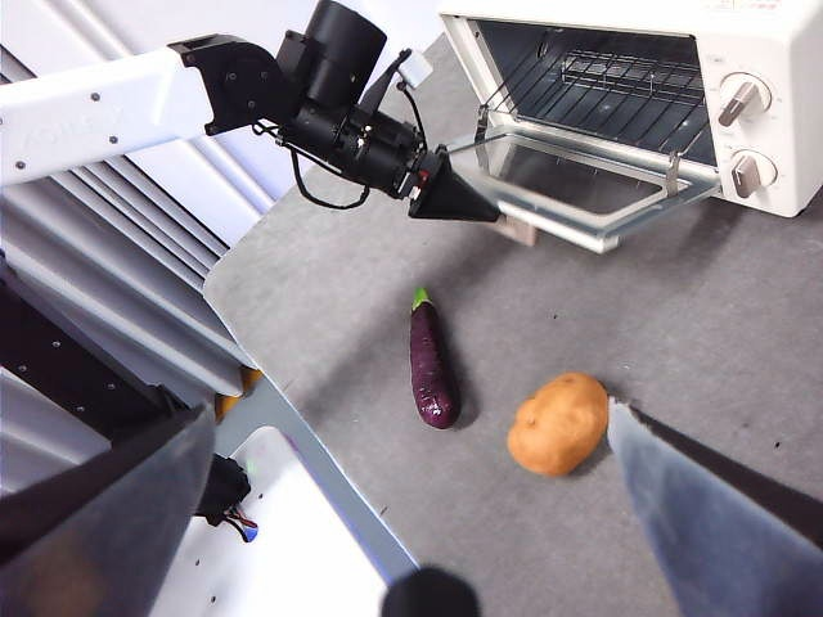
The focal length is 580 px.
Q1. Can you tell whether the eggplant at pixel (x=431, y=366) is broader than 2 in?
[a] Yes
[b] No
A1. [b] No

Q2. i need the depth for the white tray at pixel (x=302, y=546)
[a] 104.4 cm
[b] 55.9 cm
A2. [b] 55.9 cm

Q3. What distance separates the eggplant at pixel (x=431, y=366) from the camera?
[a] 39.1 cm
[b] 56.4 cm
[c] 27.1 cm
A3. [b] 56.4 cm

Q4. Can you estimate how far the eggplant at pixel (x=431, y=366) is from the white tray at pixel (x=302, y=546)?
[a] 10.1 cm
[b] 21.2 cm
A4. [b] 21.2 cm

